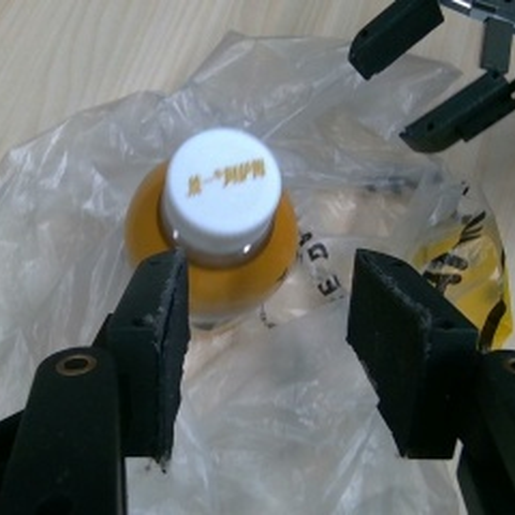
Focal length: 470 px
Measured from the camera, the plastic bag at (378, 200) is 11.7 inches away.
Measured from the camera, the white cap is 4.6 inches away.
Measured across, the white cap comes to 1.1 inches.
